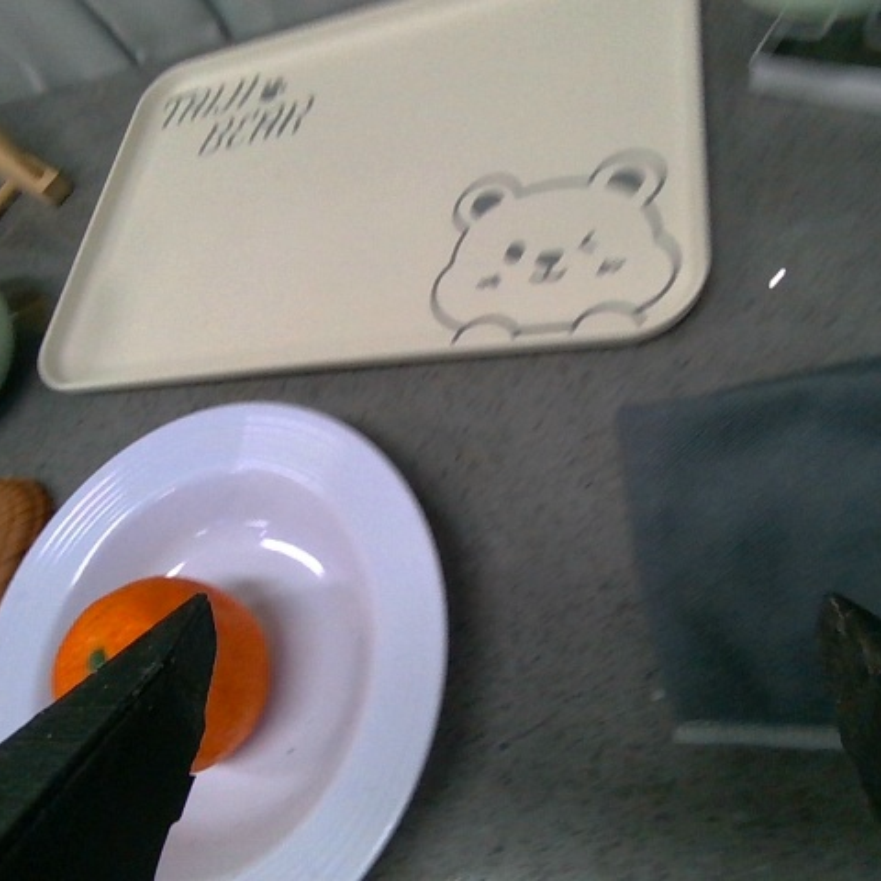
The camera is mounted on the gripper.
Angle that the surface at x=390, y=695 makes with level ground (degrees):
6
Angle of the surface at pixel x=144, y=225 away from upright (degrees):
89
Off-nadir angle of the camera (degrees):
34
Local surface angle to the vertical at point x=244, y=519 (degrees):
52
